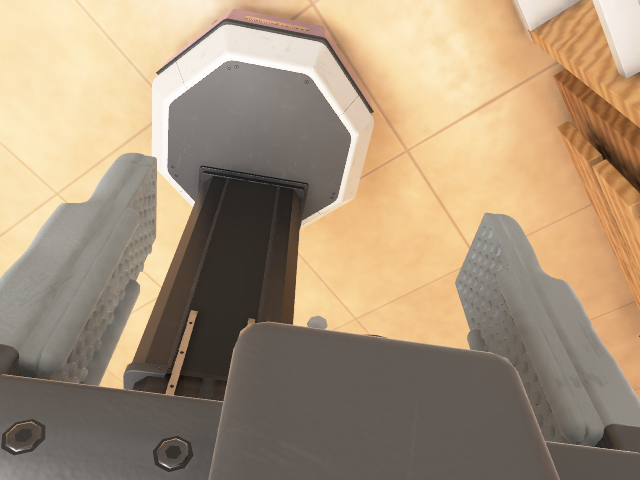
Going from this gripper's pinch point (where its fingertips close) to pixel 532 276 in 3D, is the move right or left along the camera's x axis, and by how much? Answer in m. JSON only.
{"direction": "right", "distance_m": 0.053}

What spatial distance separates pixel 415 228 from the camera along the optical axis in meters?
1.576

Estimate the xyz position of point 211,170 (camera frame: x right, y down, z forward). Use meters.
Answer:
(-0.244, -0.156, 1.182)

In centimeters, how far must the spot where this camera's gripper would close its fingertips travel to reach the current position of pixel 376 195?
136.9

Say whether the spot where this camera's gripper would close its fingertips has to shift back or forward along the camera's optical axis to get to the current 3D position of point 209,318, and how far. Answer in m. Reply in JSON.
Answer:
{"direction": "forward", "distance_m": 0.658}

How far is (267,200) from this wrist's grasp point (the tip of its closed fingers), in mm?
984

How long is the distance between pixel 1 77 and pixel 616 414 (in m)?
1.560

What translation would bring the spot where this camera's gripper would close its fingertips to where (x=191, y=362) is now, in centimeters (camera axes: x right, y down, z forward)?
(-18.1, 17.8, 58.2)

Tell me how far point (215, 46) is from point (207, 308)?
0.554 metres

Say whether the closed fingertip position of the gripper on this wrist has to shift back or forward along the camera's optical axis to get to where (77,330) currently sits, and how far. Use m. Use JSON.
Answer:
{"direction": "back", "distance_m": 0.065}

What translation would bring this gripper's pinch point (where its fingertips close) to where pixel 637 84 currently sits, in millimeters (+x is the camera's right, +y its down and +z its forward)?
(497, -238, 662)

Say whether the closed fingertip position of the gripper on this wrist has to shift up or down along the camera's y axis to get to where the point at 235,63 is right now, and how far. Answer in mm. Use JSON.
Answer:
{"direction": "up", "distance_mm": 349}

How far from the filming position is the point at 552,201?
151.9 centimetres

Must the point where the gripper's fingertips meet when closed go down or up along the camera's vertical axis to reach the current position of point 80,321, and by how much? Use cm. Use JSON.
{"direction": "down", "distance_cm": 1.9}

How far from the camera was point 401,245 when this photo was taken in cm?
161.2

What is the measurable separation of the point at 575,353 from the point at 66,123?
1511mm

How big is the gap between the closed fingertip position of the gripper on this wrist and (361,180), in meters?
1.341

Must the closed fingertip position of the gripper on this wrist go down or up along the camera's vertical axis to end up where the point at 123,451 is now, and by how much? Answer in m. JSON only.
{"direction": "down", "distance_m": 0.030}

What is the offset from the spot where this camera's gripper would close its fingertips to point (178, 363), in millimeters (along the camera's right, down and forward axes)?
(-196, 177, 572)

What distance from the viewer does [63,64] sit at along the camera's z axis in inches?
51.32
